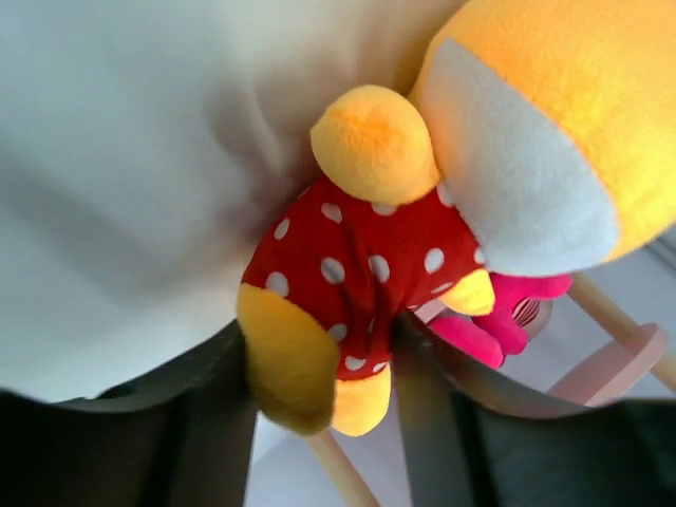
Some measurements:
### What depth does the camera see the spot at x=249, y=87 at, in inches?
3.9 inches

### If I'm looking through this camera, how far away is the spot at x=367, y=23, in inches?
4.3 inches

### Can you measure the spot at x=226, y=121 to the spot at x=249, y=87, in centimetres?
1.0 centimetres

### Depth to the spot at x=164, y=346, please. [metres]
0.170 metres

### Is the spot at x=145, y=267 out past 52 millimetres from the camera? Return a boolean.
True

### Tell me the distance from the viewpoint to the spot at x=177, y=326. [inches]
6.5 inches

